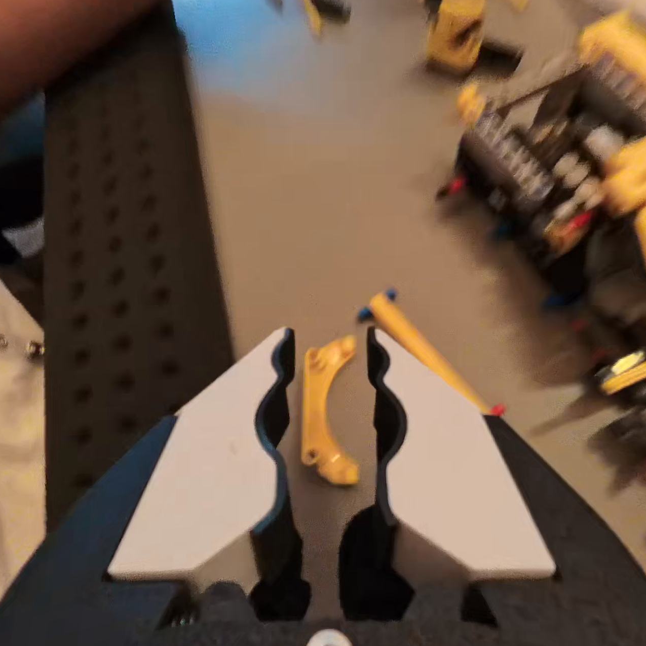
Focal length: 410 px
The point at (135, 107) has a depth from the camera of 28.5 centimetres.
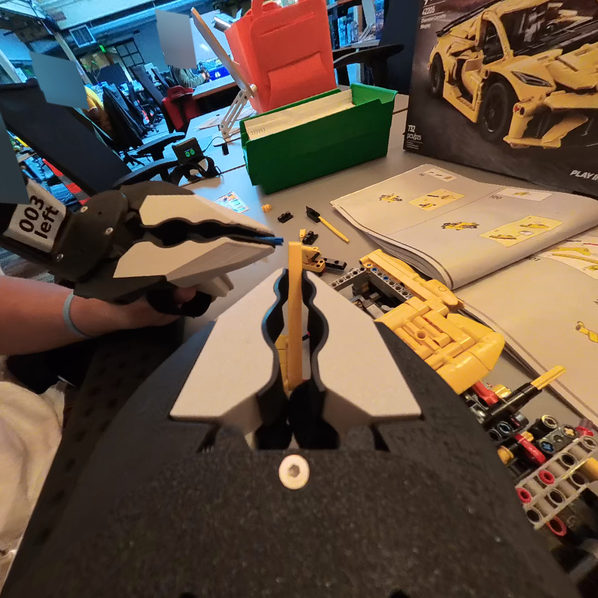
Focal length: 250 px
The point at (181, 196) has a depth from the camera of 16.6 centimetres.
